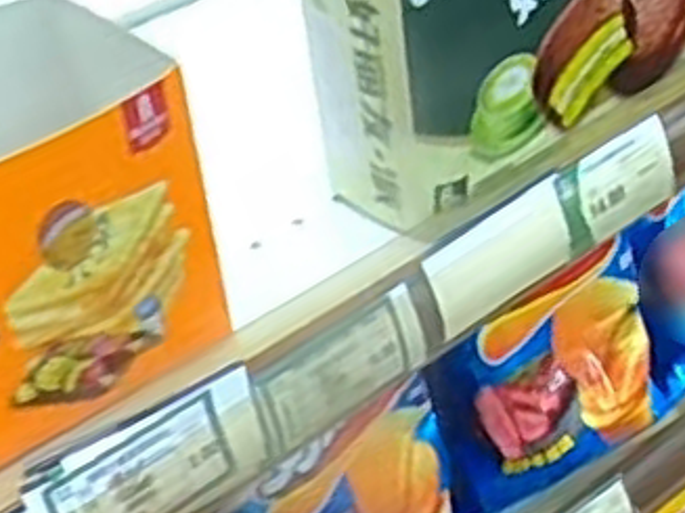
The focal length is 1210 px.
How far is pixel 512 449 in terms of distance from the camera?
583mm

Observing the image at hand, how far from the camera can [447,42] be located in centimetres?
44.1

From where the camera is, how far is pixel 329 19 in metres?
0.450

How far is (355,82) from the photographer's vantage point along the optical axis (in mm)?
456

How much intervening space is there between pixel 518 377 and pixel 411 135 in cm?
17.4

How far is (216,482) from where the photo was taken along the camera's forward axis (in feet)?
1.361

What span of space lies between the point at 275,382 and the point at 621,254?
24.0 cm

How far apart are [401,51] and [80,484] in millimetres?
185

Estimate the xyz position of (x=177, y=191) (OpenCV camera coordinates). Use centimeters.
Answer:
(-5.3, -2.1, 39.0)

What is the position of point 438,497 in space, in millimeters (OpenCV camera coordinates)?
(46, 115, 577)

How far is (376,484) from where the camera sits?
0.547m

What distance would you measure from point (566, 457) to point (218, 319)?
23.7 cm

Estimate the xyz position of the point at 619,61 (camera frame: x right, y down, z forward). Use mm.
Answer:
(116, -82, 509)

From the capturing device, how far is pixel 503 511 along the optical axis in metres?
0.594

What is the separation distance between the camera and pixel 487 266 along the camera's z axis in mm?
478

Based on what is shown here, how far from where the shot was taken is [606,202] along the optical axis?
514 mm
